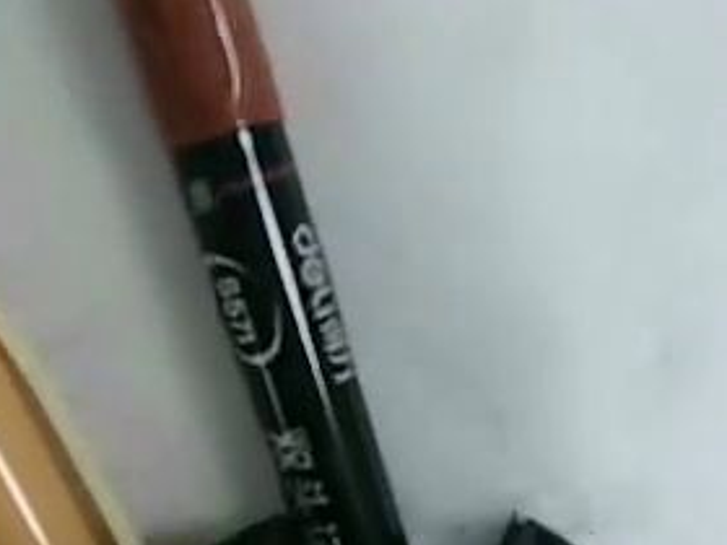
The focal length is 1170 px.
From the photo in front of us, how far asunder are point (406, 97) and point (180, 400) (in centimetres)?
4.3

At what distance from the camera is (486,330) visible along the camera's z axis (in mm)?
135

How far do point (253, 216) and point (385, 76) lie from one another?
22 millimetres

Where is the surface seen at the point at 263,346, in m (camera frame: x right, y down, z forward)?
(-0.011, 0.008, 0.125)

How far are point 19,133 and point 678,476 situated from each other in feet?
0.28

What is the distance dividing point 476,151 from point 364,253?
0.02 metres

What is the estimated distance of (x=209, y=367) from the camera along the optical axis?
133 millimetres

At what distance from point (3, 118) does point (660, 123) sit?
7.2 centimetres

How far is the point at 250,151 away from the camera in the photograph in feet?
0.40

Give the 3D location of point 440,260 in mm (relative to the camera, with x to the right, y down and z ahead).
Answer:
(9, -1, 134)

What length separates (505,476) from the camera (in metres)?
0.14

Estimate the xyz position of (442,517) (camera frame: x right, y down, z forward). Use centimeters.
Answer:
(0.9, 2.9, 13.8)

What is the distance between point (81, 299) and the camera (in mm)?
130

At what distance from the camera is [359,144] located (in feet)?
0.43

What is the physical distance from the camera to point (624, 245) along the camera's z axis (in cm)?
13.5

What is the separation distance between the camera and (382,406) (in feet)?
0.45

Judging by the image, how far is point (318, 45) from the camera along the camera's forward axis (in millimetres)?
130

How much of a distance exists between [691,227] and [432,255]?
3.0 cm
